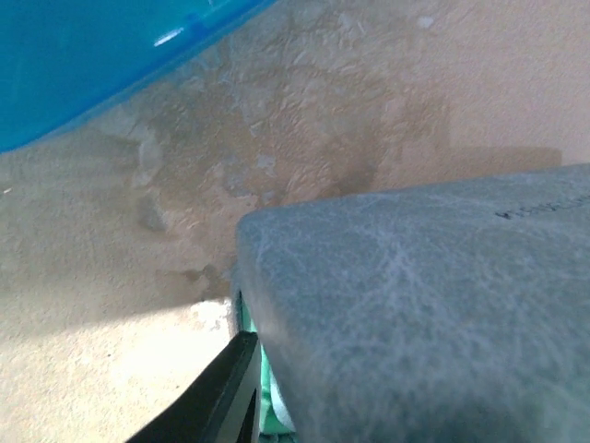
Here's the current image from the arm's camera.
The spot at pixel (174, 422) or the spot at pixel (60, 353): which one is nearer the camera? The spot at pixel (174, 422)
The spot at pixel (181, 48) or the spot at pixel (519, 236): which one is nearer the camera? The spot at pixel (519, 236)
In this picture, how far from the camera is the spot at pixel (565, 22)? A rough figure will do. 12 cm
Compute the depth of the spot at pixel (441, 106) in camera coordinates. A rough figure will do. 12 cm
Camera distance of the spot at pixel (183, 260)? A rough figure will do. 11 cm
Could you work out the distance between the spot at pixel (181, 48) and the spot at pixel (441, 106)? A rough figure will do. 8 cm
